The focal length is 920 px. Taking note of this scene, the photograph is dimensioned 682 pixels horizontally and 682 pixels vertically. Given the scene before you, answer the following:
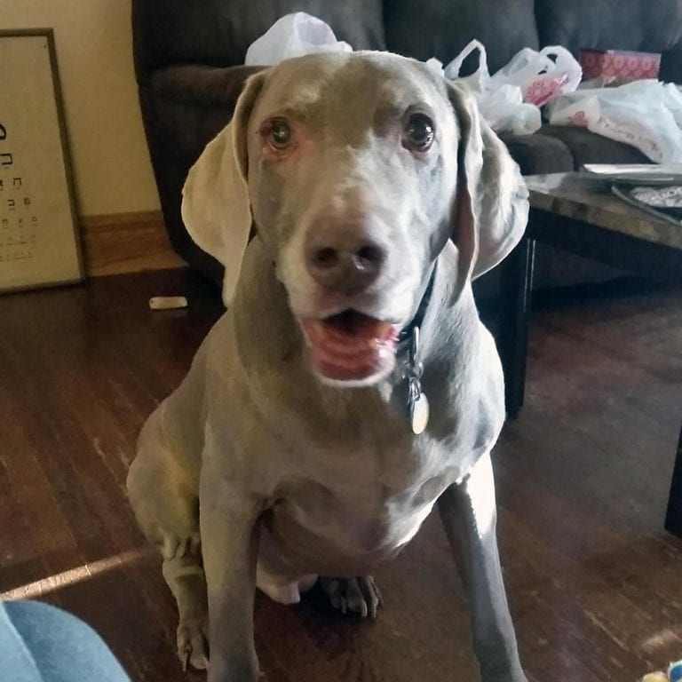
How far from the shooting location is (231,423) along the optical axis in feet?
3.73

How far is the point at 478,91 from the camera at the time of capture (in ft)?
8.69

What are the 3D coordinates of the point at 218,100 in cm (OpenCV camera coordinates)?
(-32, -63, 240)

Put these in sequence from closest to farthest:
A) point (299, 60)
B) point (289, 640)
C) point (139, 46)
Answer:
point (299, 60)
point (289, 640)
point (139, 46)

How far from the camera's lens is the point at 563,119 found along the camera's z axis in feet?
9.08

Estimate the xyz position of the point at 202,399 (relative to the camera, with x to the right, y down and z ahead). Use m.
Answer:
(-0.20, 0.09, 1.34)

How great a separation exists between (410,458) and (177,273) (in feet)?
7.47

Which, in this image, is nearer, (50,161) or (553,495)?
(553,495)

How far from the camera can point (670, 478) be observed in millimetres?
1856

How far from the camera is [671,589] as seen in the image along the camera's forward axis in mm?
1523

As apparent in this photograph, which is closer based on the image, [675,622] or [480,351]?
[480,351]

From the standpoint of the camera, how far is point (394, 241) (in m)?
0.88

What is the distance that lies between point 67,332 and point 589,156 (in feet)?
5.13

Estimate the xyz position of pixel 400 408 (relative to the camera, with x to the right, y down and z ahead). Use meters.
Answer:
(0.07, 0.08, 1.07)

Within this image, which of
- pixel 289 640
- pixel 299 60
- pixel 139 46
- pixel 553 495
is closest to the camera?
pixel 299 60

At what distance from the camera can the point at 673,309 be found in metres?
2.82

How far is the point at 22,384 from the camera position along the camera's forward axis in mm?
2312

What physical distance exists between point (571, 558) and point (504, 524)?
14cm

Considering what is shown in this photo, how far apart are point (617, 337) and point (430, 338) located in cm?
166

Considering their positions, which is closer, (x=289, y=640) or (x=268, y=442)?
(x=268, y=442)

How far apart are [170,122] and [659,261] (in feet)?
5.31

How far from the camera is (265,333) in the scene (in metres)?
1.09

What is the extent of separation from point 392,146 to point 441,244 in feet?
0.45
